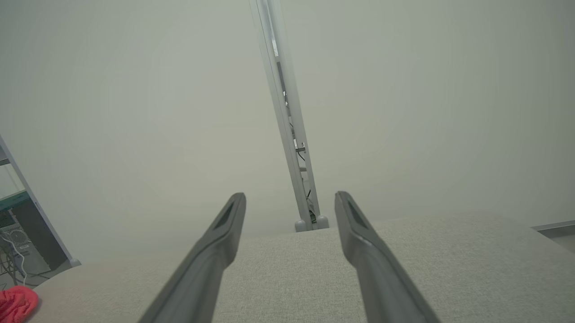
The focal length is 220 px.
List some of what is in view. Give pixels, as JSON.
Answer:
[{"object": "garment", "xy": [15, 303]}]

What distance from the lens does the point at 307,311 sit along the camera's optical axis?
0.269 meters

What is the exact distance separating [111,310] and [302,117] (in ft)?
1.968

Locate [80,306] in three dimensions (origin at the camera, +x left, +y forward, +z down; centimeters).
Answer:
(36.2, 37.1, 22.3)

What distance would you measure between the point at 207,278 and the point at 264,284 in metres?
0.292

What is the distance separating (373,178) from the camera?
690 mm

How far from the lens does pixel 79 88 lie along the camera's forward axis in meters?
0.658

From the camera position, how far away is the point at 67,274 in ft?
1.692

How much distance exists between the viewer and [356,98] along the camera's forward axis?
2.029 ft

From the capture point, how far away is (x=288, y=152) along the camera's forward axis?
2.259 feet

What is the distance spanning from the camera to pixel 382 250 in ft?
0.244

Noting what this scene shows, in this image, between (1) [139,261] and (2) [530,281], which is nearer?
(2) [530,281]

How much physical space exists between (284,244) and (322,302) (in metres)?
0.167

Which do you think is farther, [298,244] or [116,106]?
[116,106]

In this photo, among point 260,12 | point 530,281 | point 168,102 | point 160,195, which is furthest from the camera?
point 160,195

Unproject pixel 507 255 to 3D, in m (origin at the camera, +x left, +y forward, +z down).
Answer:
(-0.303, 0.290, 0.104)

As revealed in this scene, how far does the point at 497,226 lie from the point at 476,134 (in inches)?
14.86

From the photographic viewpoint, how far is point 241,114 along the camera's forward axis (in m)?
0.657
